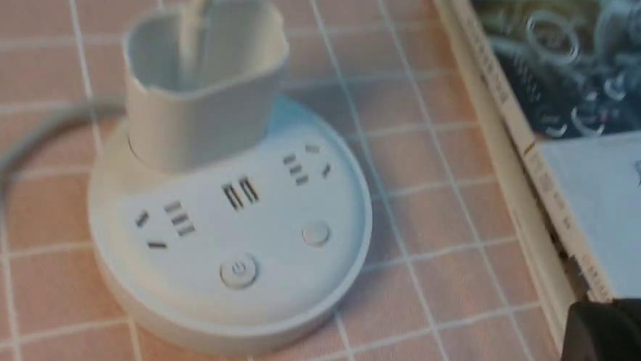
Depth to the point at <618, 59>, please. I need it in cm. It's about 37.8 centimeters away.
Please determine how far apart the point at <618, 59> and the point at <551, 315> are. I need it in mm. ~156 millimeters
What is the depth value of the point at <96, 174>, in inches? 12.3 inches from the camera.
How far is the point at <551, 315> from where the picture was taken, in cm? 35.2 centimeters from the camera.
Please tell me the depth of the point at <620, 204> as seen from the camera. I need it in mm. Roughly 315 millimeters from the viewpoint.
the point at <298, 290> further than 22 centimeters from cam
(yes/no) Yes
